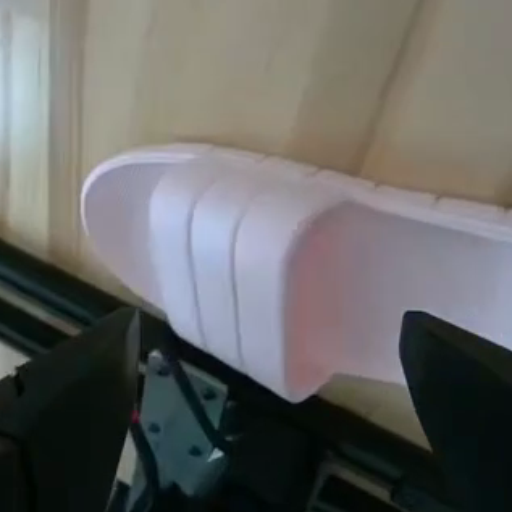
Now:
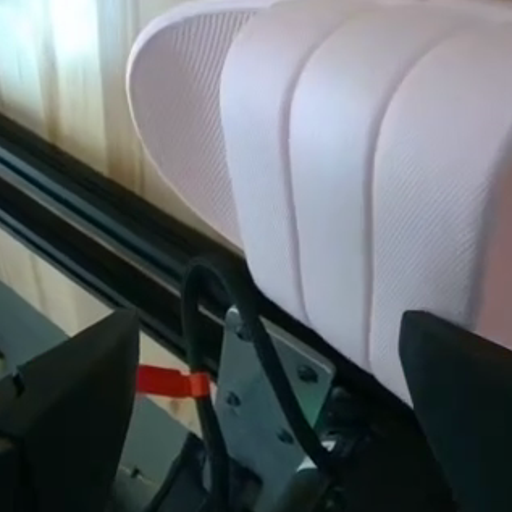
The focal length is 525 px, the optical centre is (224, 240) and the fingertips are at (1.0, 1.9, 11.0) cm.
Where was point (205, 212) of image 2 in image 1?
[136, 288]
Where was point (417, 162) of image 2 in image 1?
[252, 258]
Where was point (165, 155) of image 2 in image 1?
[108, 249]
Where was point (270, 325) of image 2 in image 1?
[183, 363]
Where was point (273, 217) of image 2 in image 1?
[186, 289]
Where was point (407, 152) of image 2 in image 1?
[248, 252]
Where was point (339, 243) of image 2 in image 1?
[222, 302]
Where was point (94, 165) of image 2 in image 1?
[37, 254]
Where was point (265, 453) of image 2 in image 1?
[180, 466]
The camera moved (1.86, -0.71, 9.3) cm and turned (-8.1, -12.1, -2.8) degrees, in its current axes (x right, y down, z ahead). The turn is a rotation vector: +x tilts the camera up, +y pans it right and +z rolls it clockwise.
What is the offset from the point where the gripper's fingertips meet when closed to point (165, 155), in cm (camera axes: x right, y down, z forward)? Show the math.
Same point in image 1: (108, 249)
Lens distortion: small
With the camera's turn undone = (108, 249) rotated by (8.1, 12.1, 2.8) degrees = (222, 172)
Shift in x = 222 − 165 = 57 px
Pixels from centre = 222 − 224 = -2 px
Depth = (focal length × move right − pixels from centre × move ahead) ÷ shift = (525 × 1.86 − (-2) × 9.3) ÷ 57 = (976.5 − (-18.6)) ÷ 57 = 995.1 ÷ 57 = 17.5 cm
Right of the camera = (x − centre x) × depth ÷ focal length = (165 − 224) × 17.5 ÷ 525 = -2.0 cm
Down from the camera = (y − centre y) × depth ÷ focal length = (155 − 240) × 17.5 ÷ 525 = -2.8 cm
Offset = (right, down, depth) − fingertips = (-2.0, -2.8, 17.5) − (1.0, 1.9, 11.0) = (-3.0, -4.7, 6.5) cm
Between the fingers? no
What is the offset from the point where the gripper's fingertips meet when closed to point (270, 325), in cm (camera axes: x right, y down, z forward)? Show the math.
Same point in image 1: (183, 363)
Lens distortion: small
With the camera's turn undone = (183, 363) rotated by (8.1, 12.1, 2.8) degrees = (290, 287)
Shift in y = 287 − 325 = -38 px
Pixels from centre = 287 − 240 = 47 px
Depth = (focal length × move down − pixels from centre × move ahead) ÷ shift = (525 × (-0.71) − 47 × 9.3) ÷ (-38) = (-372.75 − 437.1) ÷ (-38) = -809.85 ÷ (-38) = 21.3 cm
Right of the camera = (x − centre x) × depth ÷ focal length = (270 − 224) × 21.3 ÷ 525 = 1.9 cm
Down from the camera = (y − centre y) × depth ÷ focal length = (325 − 240) × 21.3 ÷ 525 = 3.4 cm
Offset = (right, down, depth) − fingertips = (1.9, 3.4, 21.3) − (1.0, 1.9, 11.0) = (0.9, 1.5, 10.3) cm
Between the fingers? no
